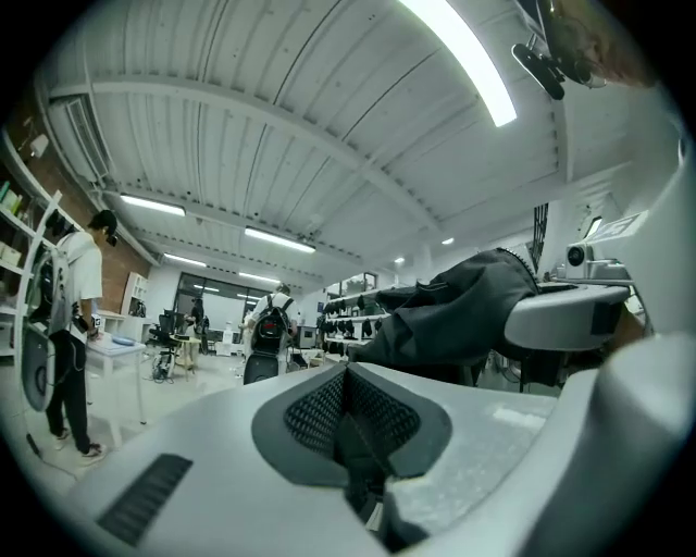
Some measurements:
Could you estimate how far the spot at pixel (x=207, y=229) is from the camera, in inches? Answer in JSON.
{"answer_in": 110.3}
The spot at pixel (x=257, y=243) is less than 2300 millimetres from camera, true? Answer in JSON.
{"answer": false}
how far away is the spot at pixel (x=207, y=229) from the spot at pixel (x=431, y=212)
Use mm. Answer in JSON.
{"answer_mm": 4324}
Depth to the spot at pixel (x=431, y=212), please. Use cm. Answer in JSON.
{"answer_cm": 229.6}
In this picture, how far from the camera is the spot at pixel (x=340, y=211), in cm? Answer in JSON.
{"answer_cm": 245.6}
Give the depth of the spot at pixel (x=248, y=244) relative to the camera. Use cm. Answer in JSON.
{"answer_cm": 349.0}
